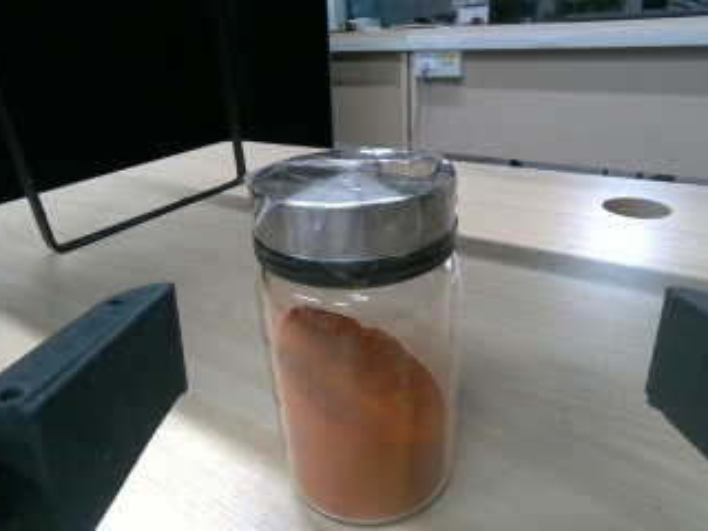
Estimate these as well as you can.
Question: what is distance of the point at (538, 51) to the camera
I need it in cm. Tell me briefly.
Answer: Depth: 151 cm.

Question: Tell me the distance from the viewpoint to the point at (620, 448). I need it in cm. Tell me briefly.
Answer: The point at (620, 448) sits about 23 cm away.

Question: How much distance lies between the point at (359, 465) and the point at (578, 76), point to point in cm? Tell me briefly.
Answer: Somewhere around 161 cm.

